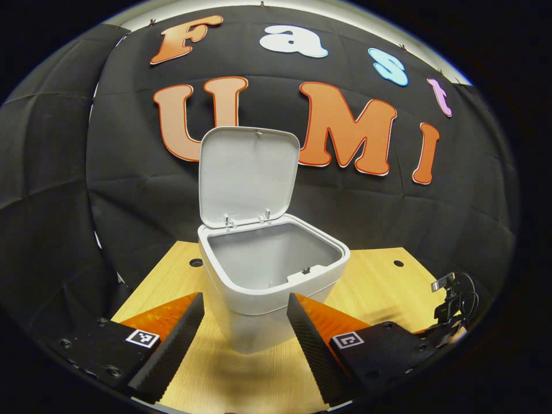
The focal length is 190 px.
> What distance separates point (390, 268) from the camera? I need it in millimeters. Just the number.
647
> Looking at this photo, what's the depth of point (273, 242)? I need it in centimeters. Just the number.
44.6
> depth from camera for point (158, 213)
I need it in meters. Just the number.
0.611
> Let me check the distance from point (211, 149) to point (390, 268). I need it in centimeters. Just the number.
82.2
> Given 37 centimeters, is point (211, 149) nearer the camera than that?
Yes.
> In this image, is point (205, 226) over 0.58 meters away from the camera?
No.
